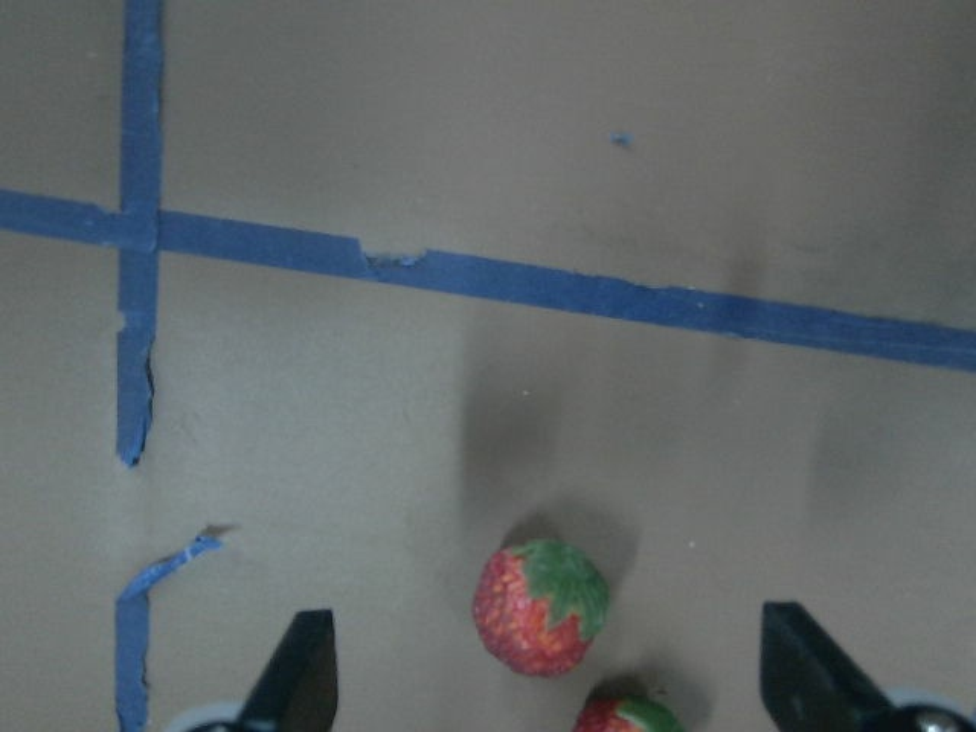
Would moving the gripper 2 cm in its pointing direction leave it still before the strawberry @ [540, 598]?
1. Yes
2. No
2

